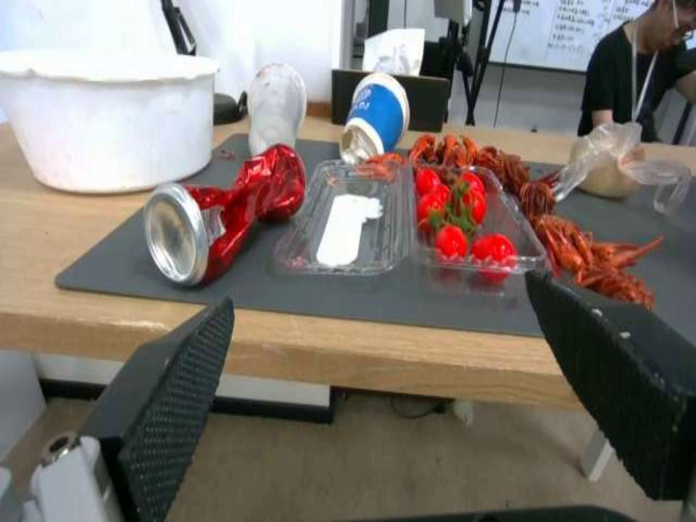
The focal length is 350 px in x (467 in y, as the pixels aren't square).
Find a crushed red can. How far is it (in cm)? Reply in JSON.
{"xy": [196, 225], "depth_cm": 23.7}
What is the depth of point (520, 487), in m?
1.03
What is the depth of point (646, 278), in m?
0.30
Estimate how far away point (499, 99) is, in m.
2.60
